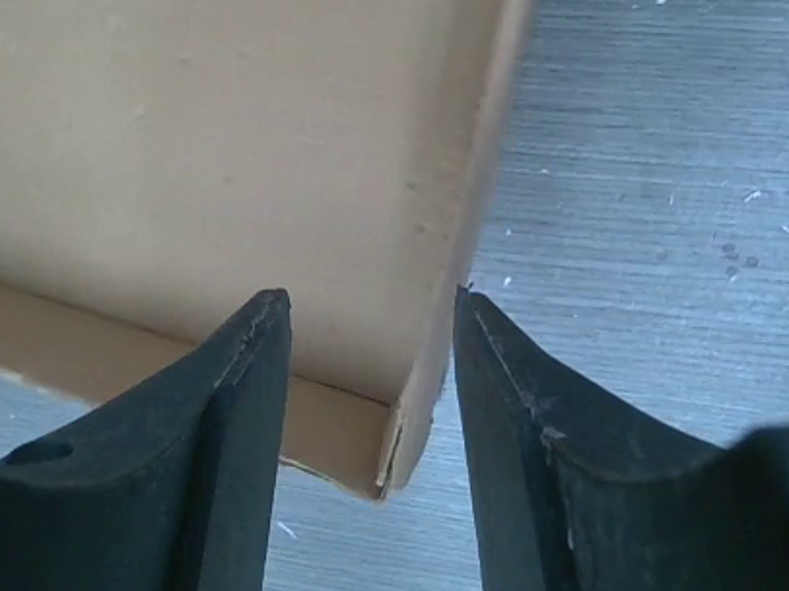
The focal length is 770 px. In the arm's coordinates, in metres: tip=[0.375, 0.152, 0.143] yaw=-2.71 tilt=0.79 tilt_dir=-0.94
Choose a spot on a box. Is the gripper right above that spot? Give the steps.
Box: pixel (156, 16)
Where the gripper would land: (440, 223)
Gap right in the image ≈ -0.106 m
Gap up in the image ≈ 0.075 m
Image right, in the arm's axes = (cos(yaw), sin(yaw)) = (cos(-2.71), sin(-2.71)) = (-0.908, -0.418)
Image up, in the arm's axes = (-sin(yaw), cos(yaw)) = (0.418, -0.908)
Move = gap right × image right + gap up × image up = -0.106 × (-0.908, -0.418) + 0.075 × (0.418, -0.908) = (0.128, -0.024) m
New position = tip + move = (0.375, 0.152) + (0.128, -0.024) = (0.503, 0.128) m
Distance to move = √(0.128² + (-0.024)²) = 0.130 m
Lined up (within 0.02 m)? 0.130 ≥ 0.02, so no
